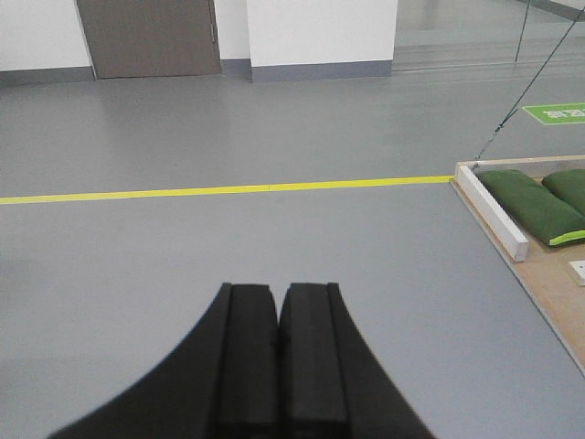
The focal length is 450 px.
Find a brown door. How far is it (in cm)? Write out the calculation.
Pixel: (151, 36)
Opposite edges: (86, 39), (217, 35)
Apparent size = sqrt((217 - 86)^2 + (39 - 35)^2) = 131 px
Actual size: about 91.7 cm
Depth = focal length * actual size / apparent size = 450 * 91.7 / 131 = 315.0 cm
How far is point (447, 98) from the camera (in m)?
2.708
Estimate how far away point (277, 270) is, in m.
1.465
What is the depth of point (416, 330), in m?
1.228
